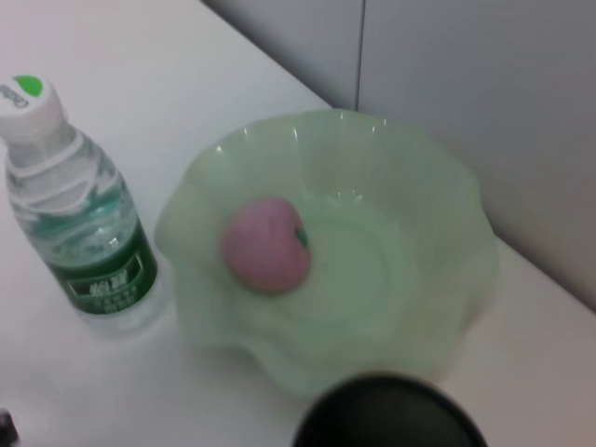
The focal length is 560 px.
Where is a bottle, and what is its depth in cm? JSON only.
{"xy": [79, 234], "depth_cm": 30.4}
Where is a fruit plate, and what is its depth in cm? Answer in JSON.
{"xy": [410, 280], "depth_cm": 40.0}
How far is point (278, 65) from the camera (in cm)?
56.6
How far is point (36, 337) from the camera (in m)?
0.384
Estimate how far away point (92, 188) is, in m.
0.296
